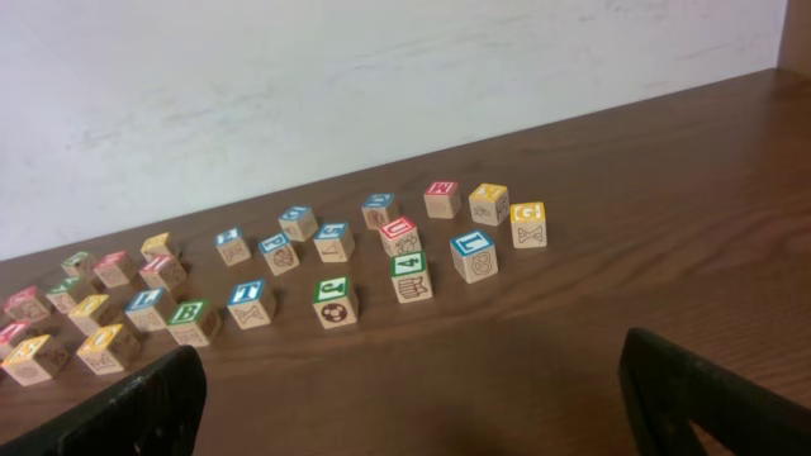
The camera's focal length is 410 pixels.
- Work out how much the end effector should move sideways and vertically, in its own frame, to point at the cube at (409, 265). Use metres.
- 0.006 metres to the right / 0.104 metres down
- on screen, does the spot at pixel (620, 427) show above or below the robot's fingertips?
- below
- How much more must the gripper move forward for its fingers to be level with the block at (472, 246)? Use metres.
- approx. 0.240 metres
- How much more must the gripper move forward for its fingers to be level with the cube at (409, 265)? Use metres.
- approx. 0.233 metres
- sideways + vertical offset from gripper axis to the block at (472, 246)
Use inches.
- 2.3 inches to the right / 3.5 inches down
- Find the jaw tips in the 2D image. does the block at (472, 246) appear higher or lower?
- higher
